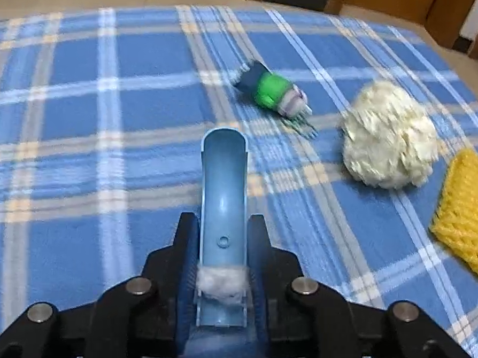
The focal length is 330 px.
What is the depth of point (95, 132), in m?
0.169
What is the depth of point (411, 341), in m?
0.052
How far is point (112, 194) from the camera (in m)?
0.146
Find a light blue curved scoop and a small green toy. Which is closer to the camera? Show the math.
Light blue curved scoop: pixel (222, 148), depth ≈ 12.9 cm
Small green toy: pixel (272, 93), depth ≈ 19.1 cm
Depths: 12.9 < 19.1
Answer: light blue curved scoop
